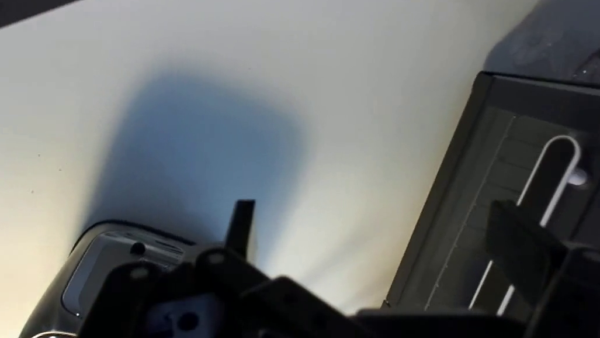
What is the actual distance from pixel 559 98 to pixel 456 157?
0.126 metres

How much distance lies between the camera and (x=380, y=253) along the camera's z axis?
51.3cm

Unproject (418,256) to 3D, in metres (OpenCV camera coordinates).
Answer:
(0.133, 0.098, 0.483)

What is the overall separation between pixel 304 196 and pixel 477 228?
0.184m

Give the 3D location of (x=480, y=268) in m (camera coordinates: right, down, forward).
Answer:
(0.162, 0.089, 0.389)

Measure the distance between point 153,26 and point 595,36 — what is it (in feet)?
1.505

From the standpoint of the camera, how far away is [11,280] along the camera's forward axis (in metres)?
0.494

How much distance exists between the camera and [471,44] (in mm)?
453

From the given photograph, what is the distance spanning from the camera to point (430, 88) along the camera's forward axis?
0.464 m

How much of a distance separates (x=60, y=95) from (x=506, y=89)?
45.1 cm

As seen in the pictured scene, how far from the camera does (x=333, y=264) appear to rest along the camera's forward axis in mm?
514

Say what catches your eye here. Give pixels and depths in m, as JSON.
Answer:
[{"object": "toaster", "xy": [90, 283], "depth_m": 0.374}]

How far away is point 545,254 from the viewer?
0.127m

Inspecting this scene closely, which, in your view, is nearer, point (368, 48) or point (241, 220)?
point (241, 220)

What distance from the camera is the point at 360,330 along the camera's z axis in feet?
0.262

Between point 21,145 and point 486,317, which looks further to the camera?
point 21,145

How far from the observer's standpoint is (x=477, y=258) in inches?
15.61

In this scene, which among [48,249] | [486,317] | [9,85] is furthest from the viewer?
[48,249]
